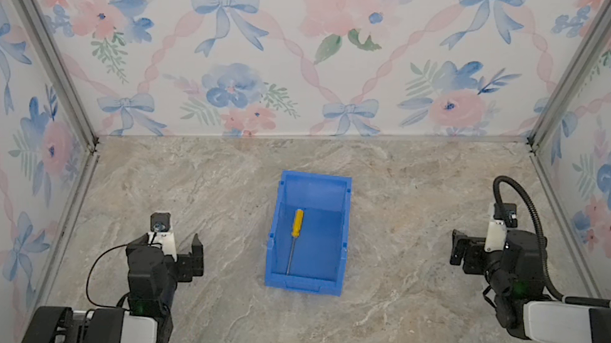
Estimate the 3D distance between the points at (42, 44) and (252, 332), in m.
0.75
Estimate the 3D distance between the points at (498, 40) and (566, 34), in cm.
14.2
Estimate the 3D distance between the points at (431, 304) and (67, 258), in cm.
76.9
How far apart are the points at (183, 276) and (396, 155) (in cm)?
62.3
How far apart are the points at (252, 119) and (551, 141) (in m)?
0.78
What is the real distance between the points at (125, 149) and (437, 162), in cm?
79.9
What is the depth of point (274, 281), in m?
0.93
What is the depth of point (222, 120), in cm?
121.7
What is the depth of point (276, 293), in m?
0.95
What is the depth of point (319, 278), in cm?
91.6
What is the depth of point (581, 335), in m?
0.56
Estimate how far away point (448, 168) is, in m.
1.16
